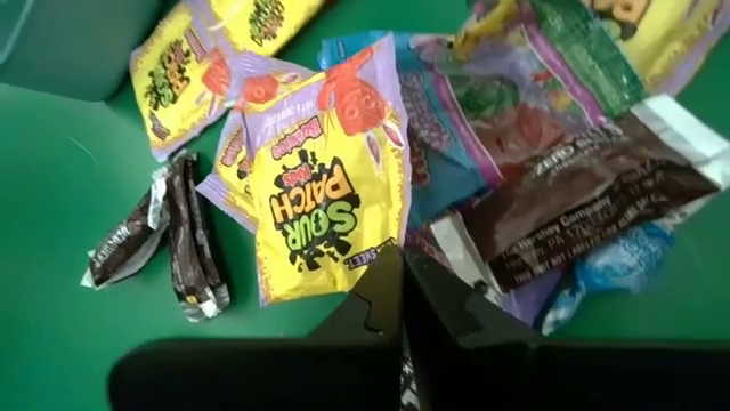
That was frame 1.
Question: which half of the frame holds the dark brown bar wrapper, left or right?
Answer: right

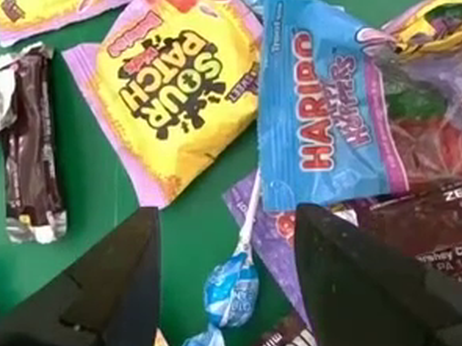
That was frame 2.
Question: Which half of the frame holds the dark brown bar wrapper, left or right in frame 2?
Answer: left

